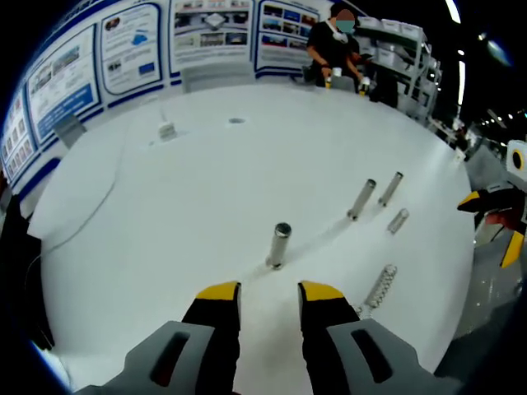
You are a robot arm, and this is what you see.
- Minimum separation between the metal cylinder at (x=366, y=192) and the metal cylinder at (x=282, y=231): 105 mm
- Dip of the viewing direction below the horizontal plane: 45 deg
